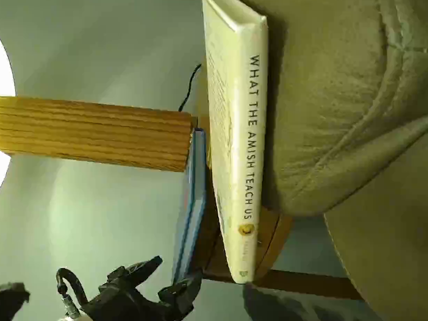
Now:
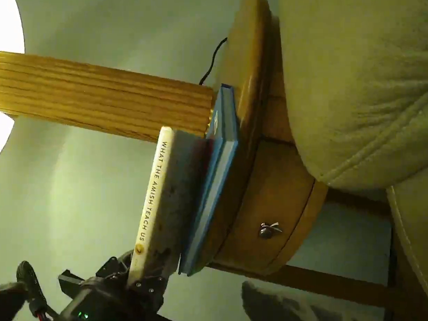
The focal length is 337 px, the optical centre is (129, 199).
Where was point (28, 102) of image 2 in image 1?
[23, 141]
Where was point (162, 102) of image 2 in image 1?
[146, 132]
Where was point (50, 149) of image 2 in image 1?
[46, 179]
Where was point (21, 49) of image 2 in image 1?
[12, 92]
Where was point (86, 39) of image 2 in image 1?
[71, 71]
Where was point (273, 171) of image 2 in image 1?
hidden
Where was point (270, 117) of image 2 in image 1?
hidden
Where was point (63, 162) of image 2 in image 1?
[59, 190]
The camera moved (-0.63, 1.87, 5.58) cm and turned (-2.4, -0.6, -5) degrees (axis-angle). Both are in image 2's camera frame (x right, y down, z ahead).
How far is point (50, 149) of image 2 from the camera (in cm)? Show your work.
Match in image 1: (46, 179)
Lens distortion: small
Corrected for the turn = (46, 179) rotated by (2.4, 0.6, 5) degrees = (52, 158)
Shift in y = 158 − 149 = 9 px, too small to triangulate
Depth by eye ≈ 98.9 cm
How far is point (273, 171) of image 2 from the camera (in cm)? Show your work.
Match in image 1: hidden, so can't triangulate
Depth by eye ≈ 38.0 cm
